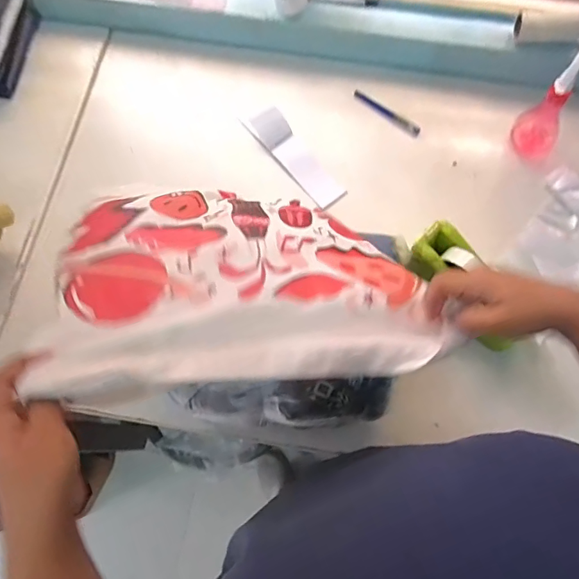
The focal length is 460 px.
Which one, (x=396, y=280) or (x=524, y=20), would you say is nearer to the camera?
(x=396, y=280)

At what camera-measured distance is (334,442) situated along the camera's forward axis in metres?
0.680

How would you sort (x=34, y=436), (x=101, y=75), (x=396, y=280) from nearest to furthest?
(x=34, y=436) → (x=396, y=280) → (x=101, y=75)

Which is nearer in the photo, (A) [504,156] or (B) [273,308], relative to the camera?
(B) [273,308]

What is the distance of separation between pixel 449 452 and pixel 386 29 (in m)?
0.746

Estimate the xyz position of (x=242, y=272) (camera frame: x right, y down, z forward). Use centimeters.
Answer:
(-4.5, -1.5, 47.2)

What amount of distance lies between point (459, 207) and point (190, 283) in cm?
50.9

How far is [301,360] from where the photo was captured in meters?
0.418

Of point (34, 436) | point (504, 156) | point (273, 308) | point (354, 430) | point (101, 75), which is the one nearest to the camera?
point (34, 436)

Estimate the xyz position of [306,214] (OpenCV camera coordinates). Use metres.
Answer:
(0.023, -0.089, 0.564)

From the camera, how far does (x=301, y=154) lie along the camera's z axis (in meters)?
0.804

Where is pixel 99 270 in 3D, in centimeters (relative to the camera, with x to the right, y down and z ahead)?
(-18.3, -1.6, 47.3)

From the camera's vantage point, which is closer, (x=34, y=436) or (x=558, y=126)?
(x=34, y=436)

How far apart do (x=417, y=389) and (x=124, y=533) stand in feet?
3.333

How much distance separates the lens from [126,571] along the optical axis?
1.242m

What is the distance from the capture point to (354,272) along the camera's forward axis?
1.611 ft

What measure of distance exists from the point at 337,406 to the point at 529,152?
56.0 cm

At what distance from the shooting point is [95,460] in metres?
1.305

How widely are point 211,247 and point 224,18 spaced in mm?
556

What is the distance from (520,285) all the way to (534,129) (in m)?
0.487

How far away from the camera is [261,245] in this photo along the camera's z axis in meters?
0.498

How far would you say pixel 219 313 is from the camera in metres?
0.432

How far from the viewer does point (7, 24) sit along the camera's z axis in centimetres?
85.0
